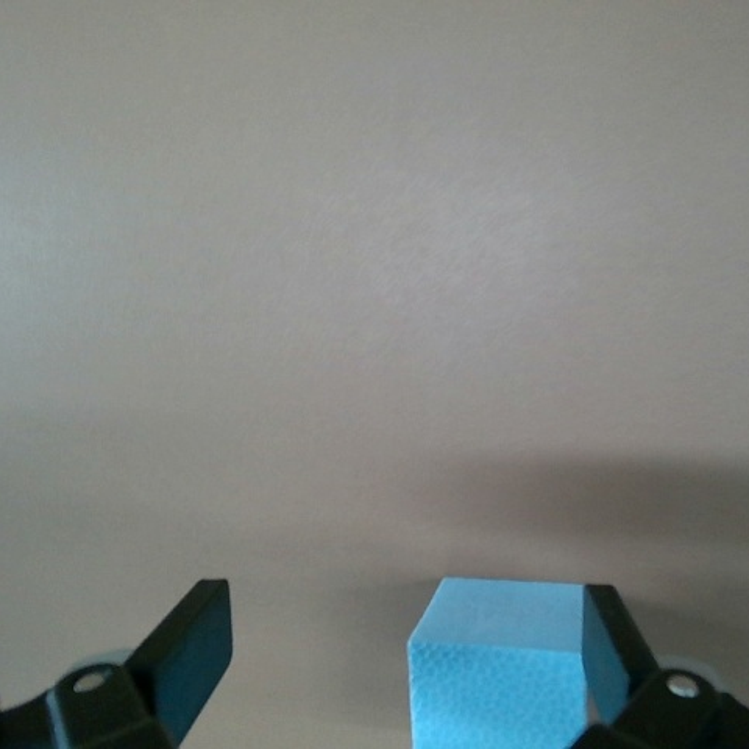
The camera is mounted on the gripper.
Does the extended centerline of the gripper come within 0.02m of the blue block located at (498, 663)?
No.
How far is it, along the gripper's heading, from the fingertips to the blue block located at (498, 663)? Give it in meters. Just the number.
0.029
